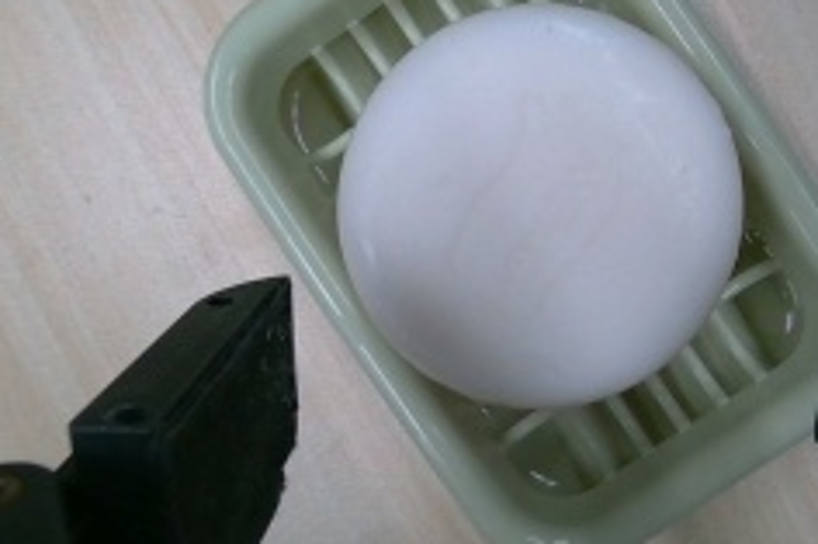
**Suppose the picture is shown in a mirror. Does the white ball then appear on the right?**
No.

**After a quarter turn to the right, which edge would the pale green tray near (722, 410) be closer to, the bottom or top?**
Bottom.

